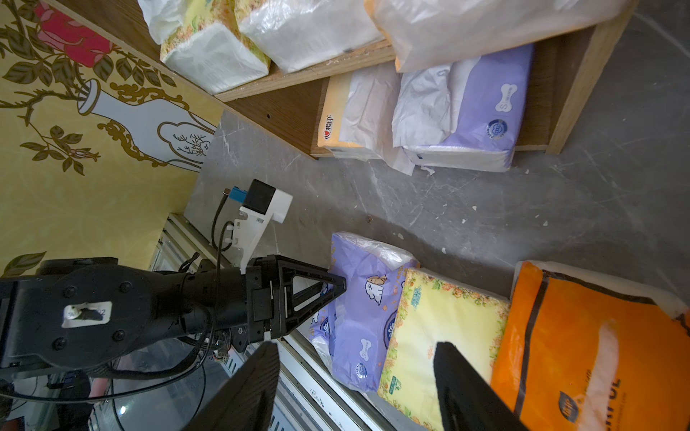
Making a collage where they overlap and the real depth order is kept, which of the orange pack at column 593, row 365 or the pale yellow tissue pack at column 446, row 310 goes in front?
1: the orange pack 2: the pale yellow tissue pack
1

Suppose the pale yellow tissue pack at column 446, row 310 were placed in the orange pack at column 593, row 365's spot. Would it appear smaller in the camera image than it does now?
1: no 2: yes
1

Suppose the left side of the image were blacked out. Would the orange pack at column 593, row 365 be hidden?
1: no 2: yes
1

